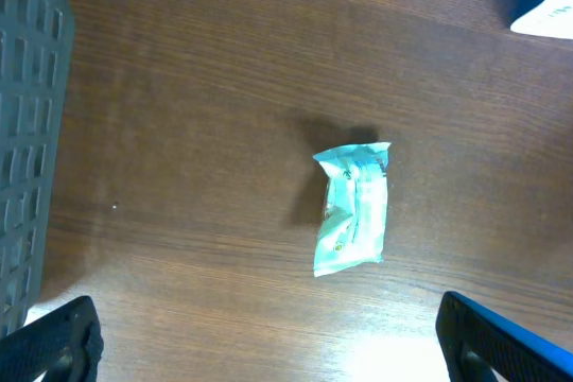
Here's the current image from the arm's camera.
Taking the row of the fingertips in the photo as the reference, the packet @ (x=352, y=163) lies above it.
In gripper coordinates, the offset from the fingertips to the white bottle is 25.0 centimetres to the right, 7.6 centimetres up and 26.0 centimetres forward.
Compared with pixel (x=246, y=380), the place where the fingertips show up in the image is higher.
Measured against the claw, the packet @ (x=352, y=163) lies right.
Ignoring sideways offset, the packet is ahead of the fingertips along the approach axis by 20.7 centimetres.
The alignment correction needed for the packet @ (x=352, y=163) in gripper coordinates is 7.1 centimetres to the right and 3.7 centimetres down.
